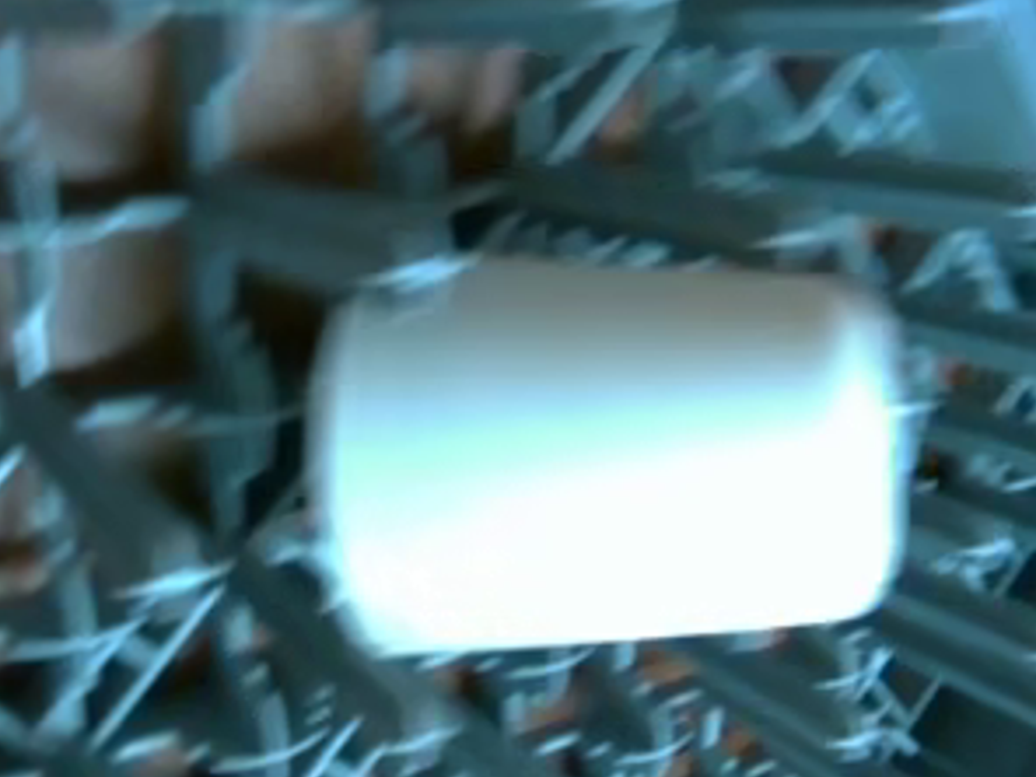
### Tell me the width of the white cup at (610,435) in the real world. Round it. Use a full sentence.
The real-world width of the white cup at (610,435) is close to 6 centimeters.

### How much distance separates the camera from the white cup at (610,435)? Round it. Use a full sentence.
Along the camera's viewing axis, the white cup at (610,435) is 17 centimeters out.

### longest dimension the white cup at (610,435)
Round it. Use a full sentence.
The overall length of the white cup at (610,435) works out to 9 centimeters.

